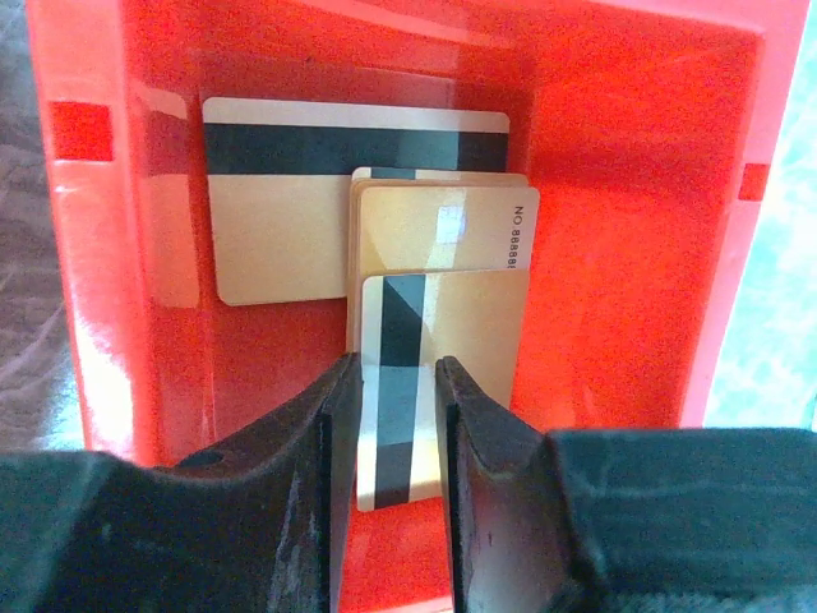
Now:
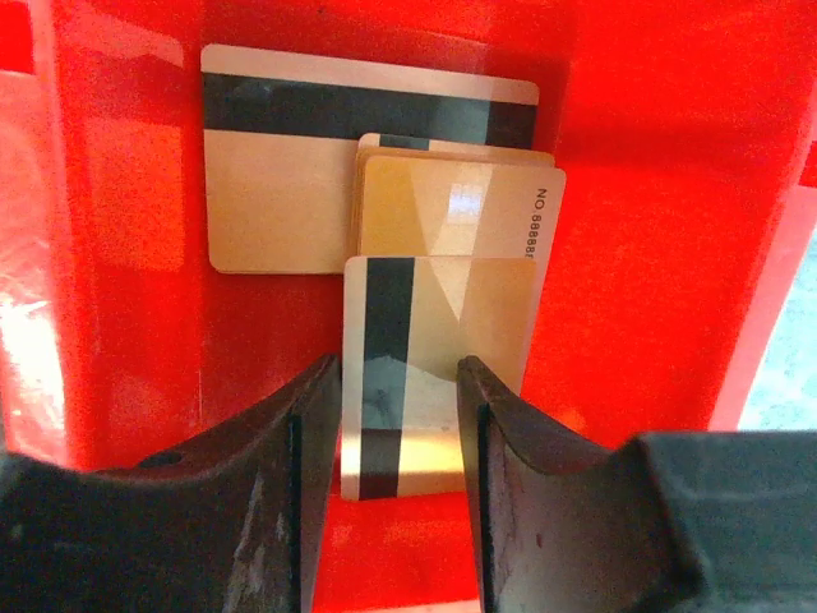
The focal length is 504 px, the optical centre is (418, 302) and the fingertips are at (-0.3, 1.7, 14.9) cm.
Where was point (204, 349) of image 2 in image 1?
[216, 369]
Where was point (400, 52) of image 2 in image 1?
[382, 94]
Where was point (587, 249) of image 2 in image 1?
[563, 259]
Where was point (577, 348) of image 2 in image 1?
[562, 349]
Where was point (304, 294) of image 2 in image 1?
[305, 320]
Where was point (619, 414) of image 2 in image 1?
[605, 406]
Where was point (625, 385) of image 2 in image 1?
[607, 382]
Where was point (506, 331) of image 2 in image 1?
[497, 338]
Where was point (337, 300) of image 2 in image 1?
[337, 322]
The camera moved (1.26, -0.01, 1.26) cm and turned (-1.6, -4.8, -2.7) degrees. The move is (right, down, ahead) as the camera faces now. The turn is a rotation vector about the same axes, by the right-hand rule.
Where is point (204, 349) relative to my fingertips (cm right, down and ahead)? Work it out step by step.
Match in image 1: (216, 369)
Lens distortion: small
Without the rotation = (216, 369) rotated by (1.6, 4.8, 2.7) degrees = (262, 345)
Shift in x = 262 - 204 = 58 px
Pixels from centre = 262 - 418 = -156 px
Depth = (focal length · move right - pixels from centre · move ahead) / shift = (504 · 1.26 - (-156) · 1.26) / 58 = (635.04 - (-196.56)) / 58 = 831.6 / 58 = 14.3 cm
Right of the camera = (x - centre x) · depth / focal length = (204 - 418) · 14.3 / 504 = -6.1 cm
Down from the camera = (y - centre y) · depth / focal length = (349 - 302) · 14.3 / 504 = 1.3 cm
From the fingertips = (right, down, depth) - fingertips = (-6.1, 1.3, 14.3) - (-0.3, 1.7, 14.9) = (-5.8, -0.4, -0.6) cm
Between the fingers? no
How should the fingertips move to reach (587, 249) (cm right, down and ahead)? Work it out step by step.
Match in image 1: (563, 259)
Lens distortion: small
Without the rotation = (563, 259) rotated by (1.6, 4.8, 2.7) degrees = (613, 251)
Shift in x = 613 - 587 = 26 px
Pixels from centre = 613 - 418 = 195 px
Depth = (focal length · move right - pixels from centre · move ahead) / shift = (504 · 1.26 - 195 · 1.26) / 26 = (635.04 - 245.7) / 26 = 389.34 / 26 = 15.0 cm
Right of the camera = (x - centre x) · depth / focal length = (587 - 418) · 15.0 / 504 = 5.0 cm
Down from the camera = (y - centre y) · depth / focal length = (249 - 302) · 15.0 / 504 = -1.6 cm
From the fingertips = (right, down, depth) - fingertips = (5.0, -1.6, 15.0) - (-0.3, 1.7, 14.9) = (5.3, -3.3, 0.1) cm
Between the fingers? no
